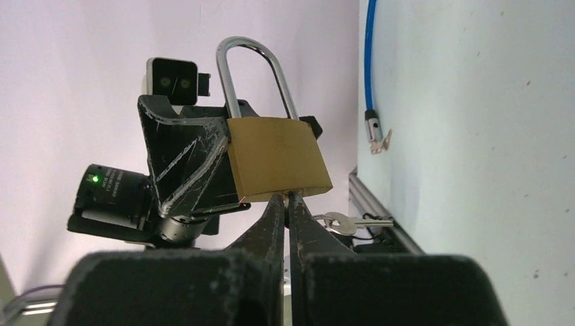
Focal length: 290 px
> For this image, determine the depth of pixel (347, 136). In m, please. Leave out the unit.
0.73
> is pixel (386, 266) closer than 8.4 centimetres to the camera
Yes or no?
yes
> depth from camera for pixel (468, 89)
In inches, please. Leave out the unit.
11
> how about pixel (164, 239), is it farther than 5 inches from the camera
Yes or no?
yes
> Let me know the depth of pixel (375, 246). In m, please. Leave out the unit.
0.48
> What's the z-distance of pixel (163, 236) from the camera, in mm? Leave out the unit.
295
